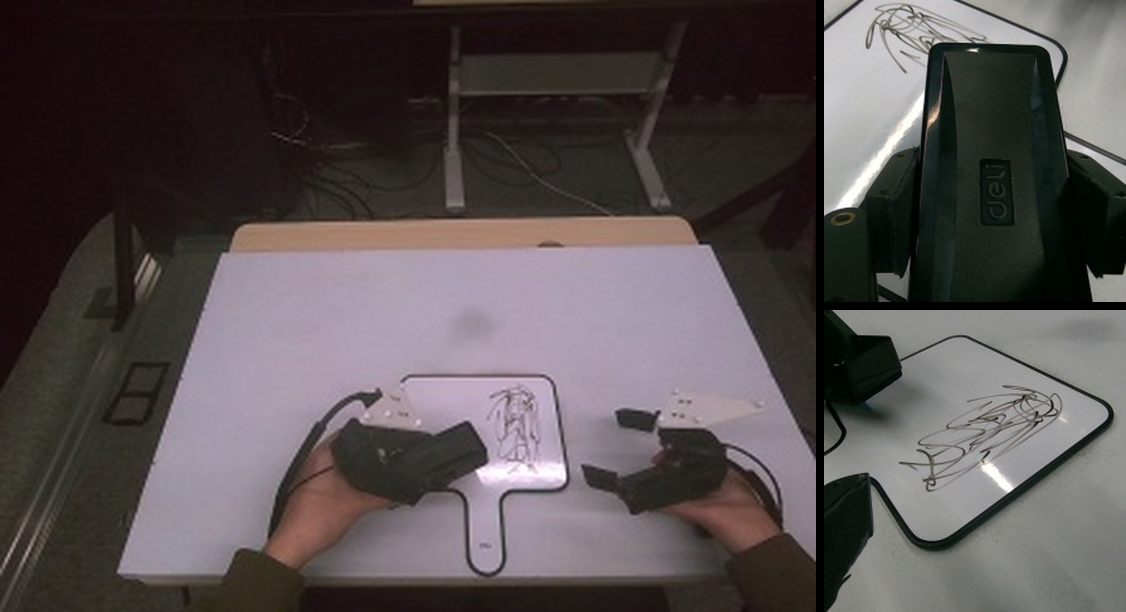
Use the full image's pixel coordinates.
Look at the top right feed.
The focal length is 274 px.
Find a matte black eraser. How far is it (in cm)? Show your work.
Pixel: (990, 170)
Endpoints: (921, 172), (1066, 172)
Apparent size = 1066 - 921 = 145 px
Actual size ≈ 4.2 cm
Depth = focal length · actual size / apparent size = 274 · 4.2 / 145 = 7.9 cm
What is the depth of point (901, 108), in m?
0.163
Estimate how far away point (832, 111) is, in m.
0.156
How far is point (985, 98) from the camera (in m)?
0.089
